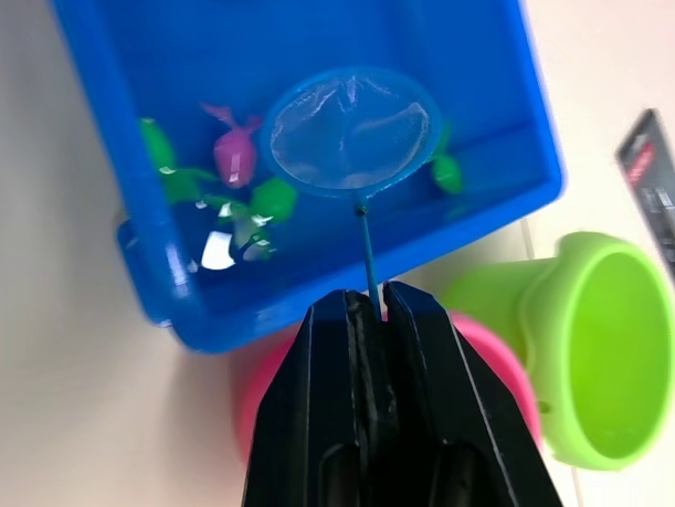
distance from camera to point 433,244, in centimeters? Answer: Its depth is about 20 cm.
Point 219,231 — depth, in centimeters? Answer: The camera is 20 cm from point 219,231.
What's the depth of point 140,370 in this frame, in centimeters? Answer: It's about 19 cm away.
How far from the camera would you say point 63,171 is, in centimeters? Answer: Close to 18 cm.
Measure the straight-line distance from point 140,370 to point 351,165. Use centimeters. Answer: Close to 13 cm.
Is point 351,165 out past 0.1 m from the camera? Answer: yes
